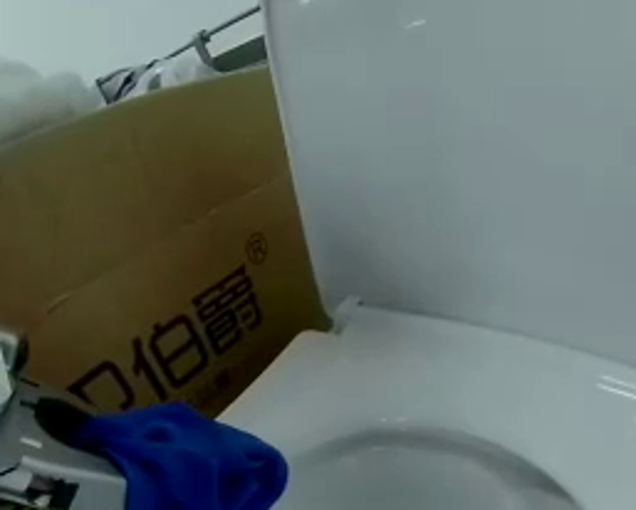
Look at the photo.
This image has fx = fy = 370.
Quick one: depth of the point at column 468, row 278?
Close to 26.5 cm.
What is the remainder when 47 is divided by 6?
The remainder is 5.
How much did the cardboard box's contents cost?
I can't tell the cost from the photo.
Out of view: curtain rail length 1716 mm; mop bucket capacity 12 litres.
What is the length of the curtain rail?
1716 mm
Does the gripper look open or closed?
It looks closed on the fabric.
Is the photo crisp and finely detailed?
No, it looks rather soft and a bit blurry.
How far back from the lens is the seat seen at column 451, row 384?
I'd estimate 24.6 cm.
